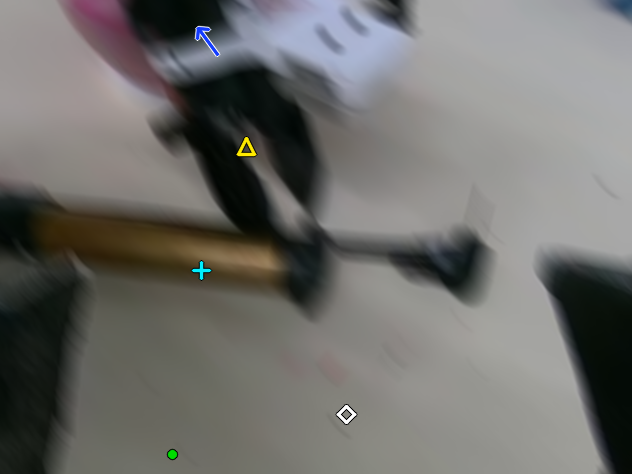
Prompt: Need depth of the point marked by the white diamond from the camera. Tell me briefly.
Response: Somewhere near 297 millimeters.

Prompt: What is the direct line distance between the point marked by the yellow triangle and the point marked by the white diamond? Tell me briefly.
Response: Somewhere around 178 millimeters.

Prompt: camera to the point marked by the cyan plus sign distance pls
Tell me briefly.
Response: Looks like 328 millimeters.

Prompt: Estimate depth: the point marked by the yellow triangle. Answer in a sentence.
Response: Its depth is about 404 millimeters.

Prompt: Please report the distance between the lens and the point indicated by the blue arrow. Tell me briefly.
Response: 292 millimeters.

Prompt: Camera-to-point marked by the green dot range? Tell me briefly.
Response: Roughly 273 millimeters from the viewpoint.

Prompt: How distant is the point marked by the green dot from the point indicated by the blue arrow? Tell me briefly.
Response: approx 182 millimeters

